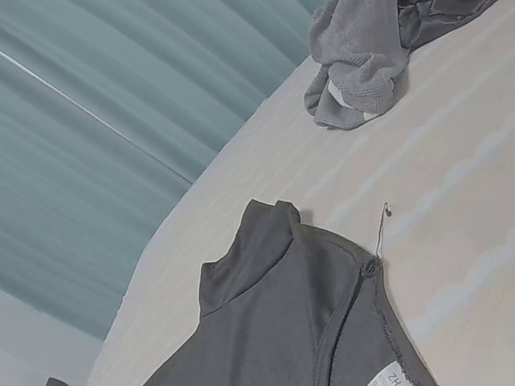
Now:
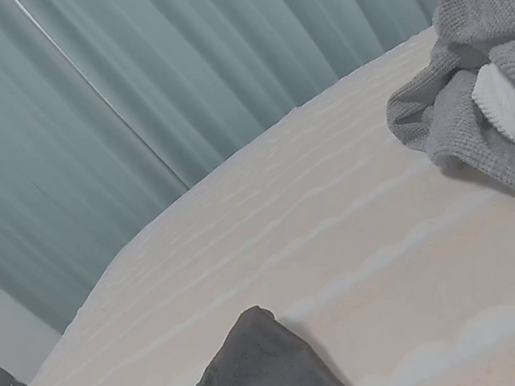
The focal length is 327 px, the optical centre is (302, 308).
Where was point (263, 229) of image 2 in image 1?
[254, 182]
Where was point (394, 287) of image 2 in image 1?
[304, 179]
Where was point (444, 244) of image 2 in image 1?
[321, 157]
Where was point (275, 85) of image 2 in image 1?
[244, 82]
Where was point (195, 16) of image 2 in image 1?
[165, 40]
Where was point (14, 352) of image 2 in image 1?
[63, 362]
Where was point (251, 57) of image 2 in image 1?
[219, 63]
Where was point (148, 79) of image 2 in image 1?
[138, 100]
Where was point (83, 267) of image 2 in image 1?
[111, 273]
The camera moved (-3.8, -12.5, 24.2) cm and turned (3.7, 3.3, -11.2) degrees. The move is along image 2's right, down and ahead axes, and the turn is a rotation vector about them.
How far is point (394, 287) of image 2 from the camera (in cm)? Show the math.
Match in image 1: (304, 179)
Lens distortion: too large to triangulate
Depth by eye ≈ 16.1 cm
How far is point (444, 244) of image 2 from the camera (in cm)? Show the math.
Match in image 1: (321, 157)
Lens distortion: too large to triangulate
Depth by eye ≈ 15.8 cm
